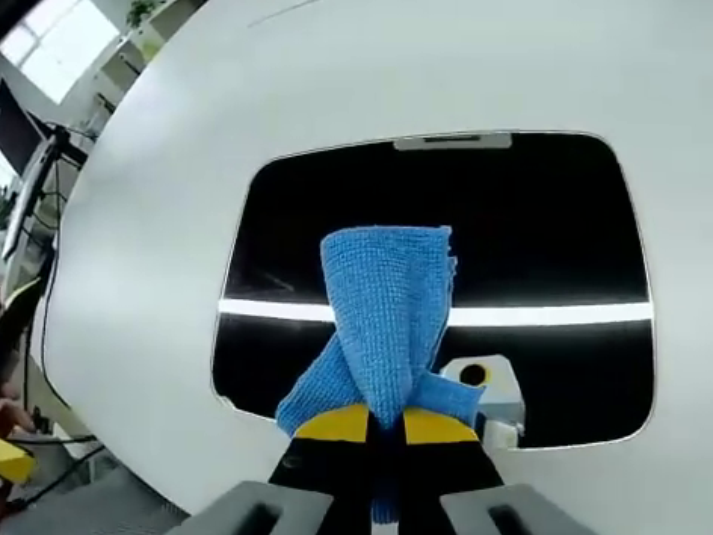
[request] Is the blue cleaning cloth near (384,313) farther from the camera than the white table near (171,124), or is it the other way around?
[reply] the white table
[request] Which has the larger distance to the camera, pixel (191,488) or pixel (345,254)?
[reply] pixel (191,488)
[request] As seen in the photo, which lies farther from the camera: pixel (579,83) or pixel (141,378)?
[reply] pixel (141,378)
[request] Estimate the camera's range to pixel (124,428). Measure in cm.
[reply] 18.4 cm
